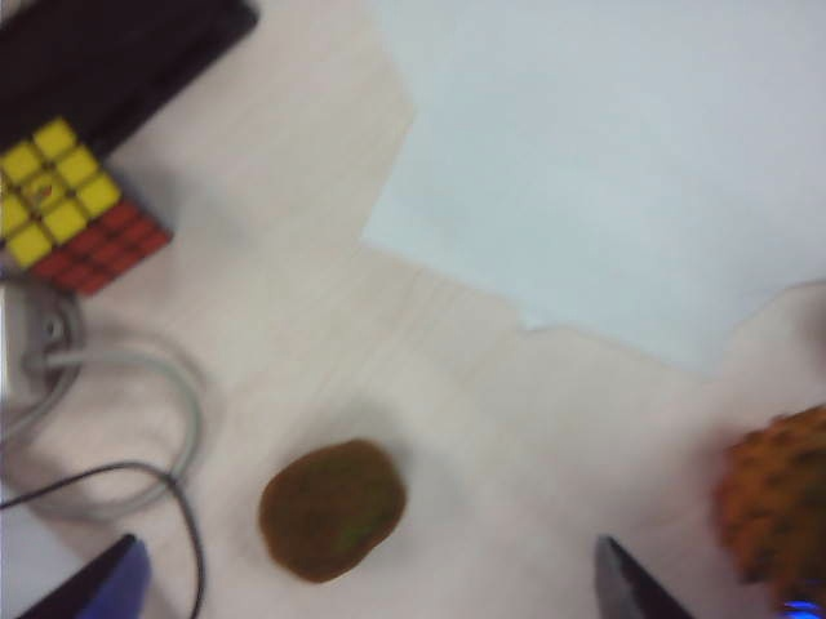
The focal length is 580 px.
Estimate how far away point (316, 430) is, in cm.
31.3
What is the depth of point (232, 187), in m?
0.34
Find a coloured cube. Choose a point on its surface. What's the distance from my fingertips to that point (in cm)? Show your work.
Where the fingertips would meet: pixel (366, 545), depth: about 9.5 cm
Coloured cube: pixel (72, 231), depth: about 27.4 cm
Forward = object depth - fingertip depth = 27.4 - 9.5 = 17.9 cm
Right of the fingertips: about -15.4 cm
Down from the fingertips: about -7.5 cm
Straight-line distance = sqrt(forward^2 + right^2 + down^2) = sqrt(17.9^2 + (-15.4)^2 + (-7.5)^2) = 24.8 cm
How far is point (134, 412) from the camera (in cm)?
31.3
